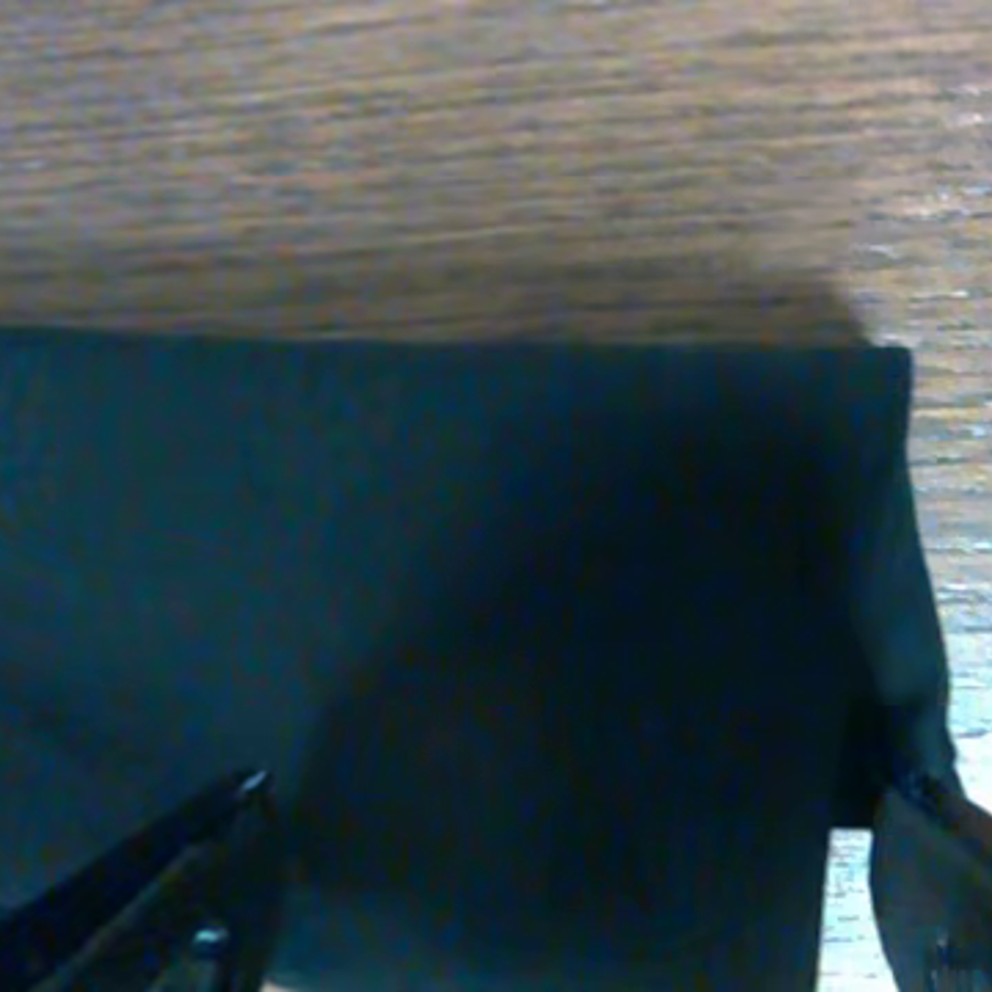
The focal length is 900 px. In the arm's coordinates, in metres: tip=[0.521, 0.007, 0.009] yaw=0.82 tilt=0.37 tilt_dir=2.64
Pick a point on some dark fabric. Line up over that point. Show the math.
Dark fabric: pixel (502, 582)
Spot straight below the gripper: (583, 786)
Gap right in the image ≈ -0.008 m
Gap up in the image ≈ 0.024 m
Image right, in the arm's axes = (cos(yaw), sin(yaw)) = (cos(0.82), sin(0.82)) = (0.682, 0.731)
Image up, in the arm's axes = (-sin(yaw), cos(yaw)) = (-0.731, 0.682)
Move = gap right × image right + gap up × image up = -0.008 × (0.682, 0.731) + 0.024 × (-0.731, 0.682) = (-0.023, 0.011) m
Target = tip + move = (0.521, 0.007) + (-0.023, 0.011) = (0.498, 0.018) m
Length of the move = √((-0.023)² + 0.011²) = 0.025 m
Lined up to begin with (within 0.02 m)? 0.025 ≥ 0.02, so no
